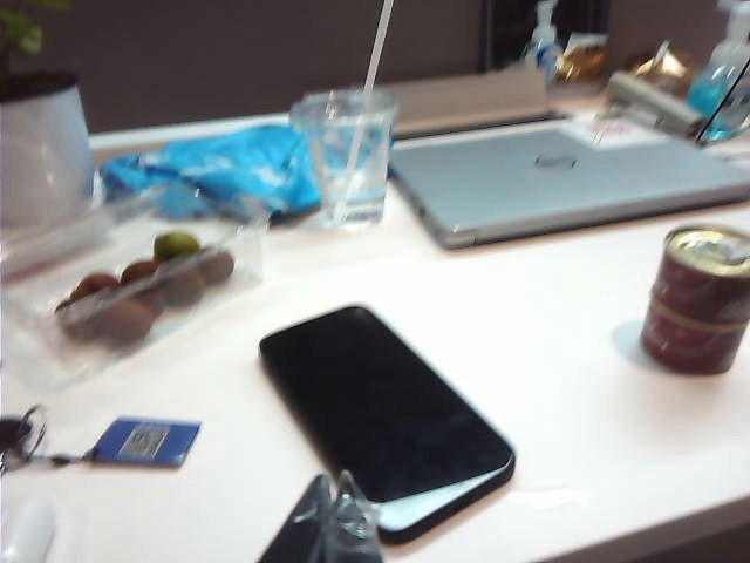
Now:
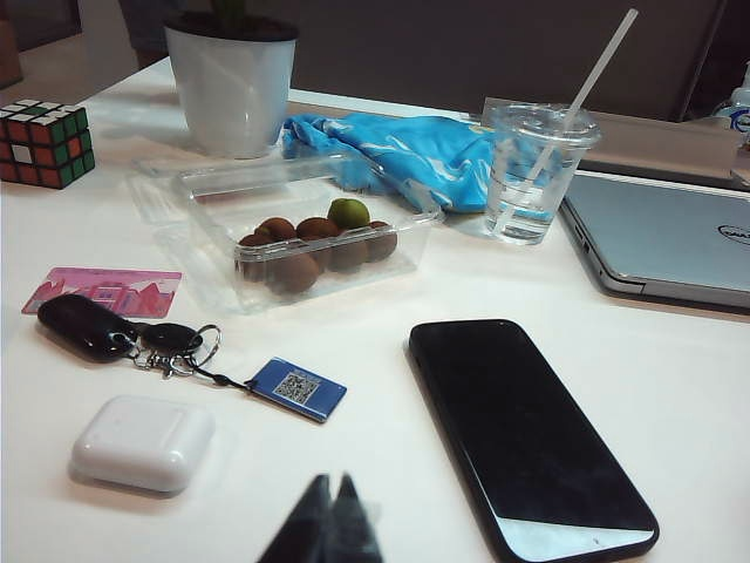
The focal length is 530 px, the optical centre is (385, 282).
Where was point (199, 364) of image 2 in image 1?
[32, 450]
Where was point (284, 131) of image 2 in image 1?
[99, 181]
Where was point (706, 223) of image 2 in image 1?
[523, 160]
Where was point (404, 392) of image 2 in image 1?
[263, 407]
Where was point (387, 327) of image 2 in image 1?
[238, 348]
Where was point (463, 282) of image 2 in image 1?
[311, 279]
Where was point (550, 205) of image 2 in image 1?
[378, 183]
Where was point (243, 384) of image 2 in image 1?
[83, 456]
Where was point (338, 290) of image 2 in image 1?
[180, 326]
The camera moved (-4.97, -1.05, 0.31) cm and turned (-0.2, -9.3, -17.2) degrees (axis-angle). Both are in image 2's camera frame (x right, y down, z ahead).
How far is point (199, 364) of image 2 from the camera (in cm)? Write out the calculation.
In image 1: (32, 450)
Lens distortion: small
With the camera's turn undone = (32, 450) rotated by (0.2, 9.3, 17.2) degrees = (115, 343)
Parallax in x = 115 - 199 = -84 px
Pixels from centre = 115 - 385 = -270 px
Depth = (focal length · move right - pixels from centre · move ahead) / parallax = (530 · (-4.97) - (-270) · 0.31) / (-84) = (-2634.1 - (-83.7)) / (-84) = -2550.4 / (-84) = 30.4 cm
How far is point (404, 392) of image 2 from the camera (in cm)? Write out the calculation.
In image 1: (263, 407)
Lens distortion: small
With the camera's turn undone = (263, 407) rotated by (0.2, 9.3, 17.2) degrees = (320, 374)
Parallax in x = 320 - 404 = -84 px
Pixels from centre = 320 - 385 = -65 px
Depth = (focal length · move right - pixels from centre · move ahead) / parallax = (530 · (-4.97) - (-65) · 0.31) / (-84) = (-2634.1 - (-20.15)) / (-84) = -2613.95 / (-84) = 31.1 cm
